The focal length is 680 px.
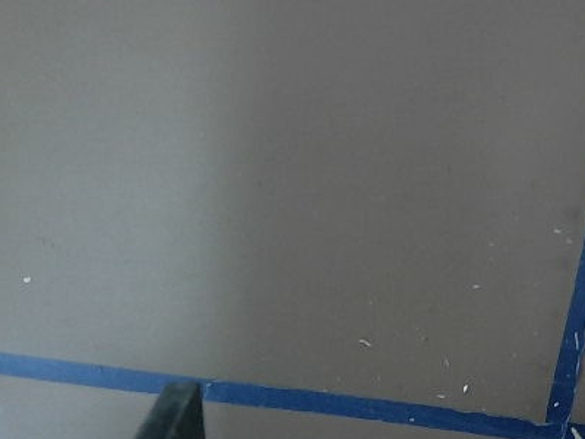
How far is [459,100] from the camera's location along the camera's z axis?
24.3 centimetres

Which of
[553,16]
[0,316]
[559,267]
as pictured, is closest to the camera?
[553,16]

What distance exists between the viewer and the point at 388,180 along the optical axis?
25.3cm

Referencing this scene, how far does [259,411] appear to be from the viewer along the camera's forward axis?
0.282 m

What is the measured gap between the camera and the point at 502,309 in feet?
0.851

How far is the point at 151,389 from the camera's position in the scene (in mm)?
285

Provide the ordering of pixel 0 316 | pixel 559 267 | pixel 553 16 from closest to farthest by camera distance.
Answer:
pixel 553 16
pixel 559 267
pixel 0 316

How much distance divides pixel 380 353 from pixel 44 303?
0.135m

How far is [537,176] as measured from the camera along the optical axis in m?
0.246

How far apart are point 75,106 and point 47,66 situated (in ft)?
0.055

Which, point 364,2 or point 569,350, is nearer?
point 364,2

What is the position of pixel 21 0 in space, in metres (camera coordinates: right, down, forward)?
(-0.096, -0.078, 0.254)

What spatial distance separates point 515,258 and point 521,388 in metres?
0.054

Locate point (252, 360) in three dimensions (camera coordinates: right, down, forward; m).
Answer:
(-0.016, 0.057, 0.277)

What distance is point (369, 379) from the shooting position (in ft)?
0.895

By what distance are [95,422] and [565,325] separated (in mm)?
195

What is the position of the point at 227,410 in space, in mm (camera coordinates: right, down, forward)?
(-26, 78, 283)

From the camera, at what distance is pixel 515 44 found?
236 mm

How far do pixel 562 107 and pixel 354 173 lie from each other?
0.079 m

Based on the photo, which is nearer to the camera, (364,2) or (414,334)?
(364,2)

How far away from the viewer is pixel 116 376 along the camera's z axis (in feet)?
0.936

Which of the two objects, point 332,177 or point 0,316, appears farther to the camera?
point 0,316

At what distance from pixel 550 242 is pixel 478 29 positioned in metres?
0.083
